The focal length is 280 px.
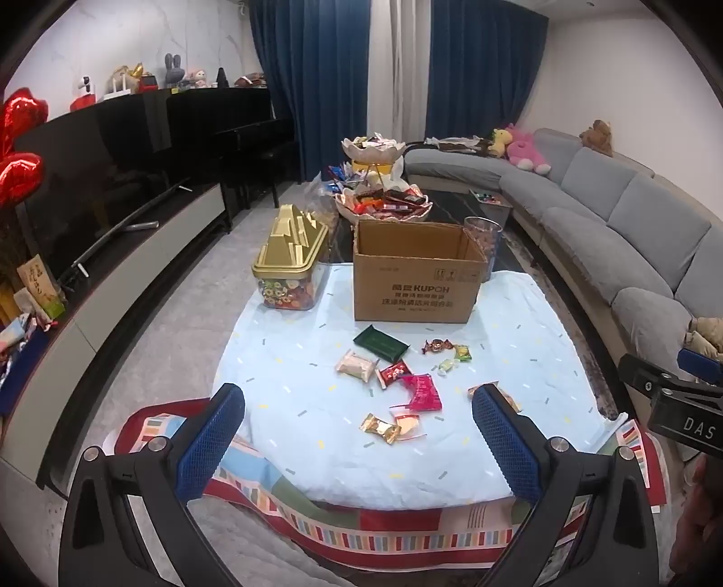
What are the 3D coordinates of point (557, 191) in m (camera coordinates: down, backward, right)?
(-0.842, -1.516, 1.458)

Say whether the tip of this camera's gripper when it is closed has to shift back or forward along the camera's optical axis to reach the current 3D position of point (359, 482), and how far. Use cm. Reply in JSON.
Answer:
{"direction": "forward", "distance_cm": 18.7}

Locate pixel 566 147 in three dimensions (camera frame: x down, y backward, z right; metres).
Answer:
(-1.388, -1.601, 1.814)

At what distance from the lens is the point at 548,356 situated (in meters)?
0.46

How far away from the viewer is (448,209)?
1033 millimetres

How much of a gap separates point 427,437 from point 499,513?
22.1 cm

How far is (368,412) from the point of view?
0.40 metres

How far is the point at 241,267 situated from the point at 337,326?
1145mm

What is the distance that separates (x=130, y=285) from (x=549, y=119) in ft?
12.32

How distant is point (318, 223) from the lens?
62.5 cm

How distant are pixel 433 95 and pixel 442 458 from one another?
294.3 centimetres

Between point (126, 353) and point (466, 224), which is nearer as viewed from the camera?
point (466, 224)

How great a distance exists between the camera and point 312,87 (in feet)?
6.72

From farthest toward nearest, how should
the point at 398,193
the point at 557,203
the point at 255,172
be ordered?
the point at 255,172 > the point at 557,203 > the point at 398,193

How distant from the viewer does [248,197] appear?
2136 millimetres

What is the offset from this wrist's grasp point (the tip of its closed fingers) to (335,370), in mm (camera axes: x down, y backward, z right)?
(72, -332, -39)

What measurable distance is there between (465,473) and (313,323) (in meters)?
0.39

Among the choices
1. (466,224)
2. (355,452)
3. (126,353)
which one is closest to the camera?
(355,452)

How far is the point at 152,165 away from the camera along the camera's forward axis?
4.104ft

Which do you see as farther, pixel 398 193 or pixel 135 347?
pixel 135 347

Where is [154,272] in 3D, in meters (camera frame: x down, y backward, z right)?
(-0.168, -1.099, -1.009)

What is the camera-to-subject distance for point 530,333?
0.52 m

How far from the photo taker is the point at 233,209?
6.431 ft

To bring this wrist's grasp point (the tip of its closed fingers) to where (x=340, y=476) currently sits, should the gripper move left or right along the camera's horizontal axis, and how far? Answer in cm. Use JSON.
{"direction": "left", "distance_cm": 2.4}

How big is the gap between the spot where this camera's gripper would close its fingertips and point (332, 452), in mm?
281

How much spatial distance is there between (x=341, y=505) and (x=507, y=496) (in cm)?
23.3
